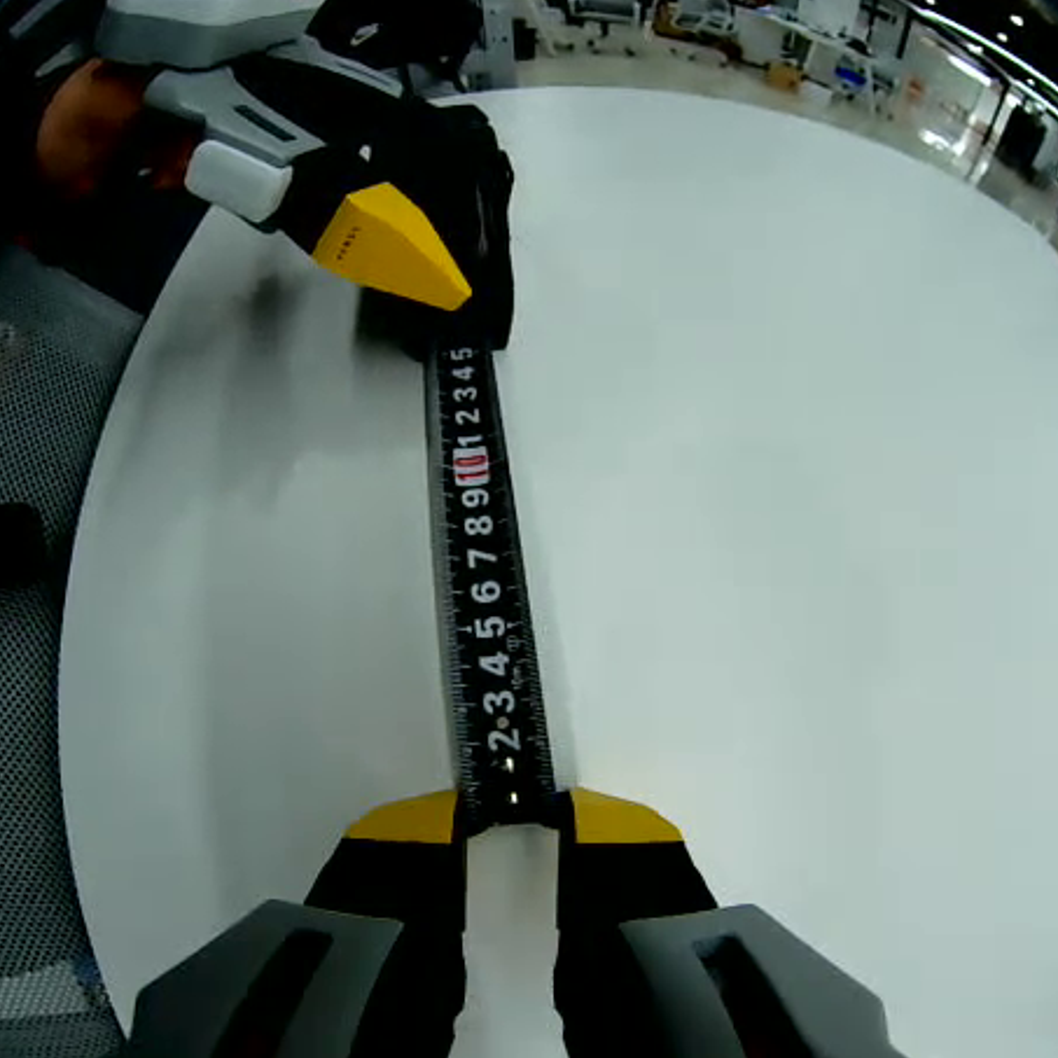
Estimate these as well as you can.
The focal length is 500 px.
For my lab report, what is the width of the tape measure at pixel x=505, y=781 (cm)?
The real-world width of the tape measure at pixel x=505, y=781 is close to 2.3 cm.
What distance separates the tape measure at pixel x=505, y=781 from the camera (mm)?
The camera sees the tape measure at pixel x=505, y=781 at a depth of 107 mm.
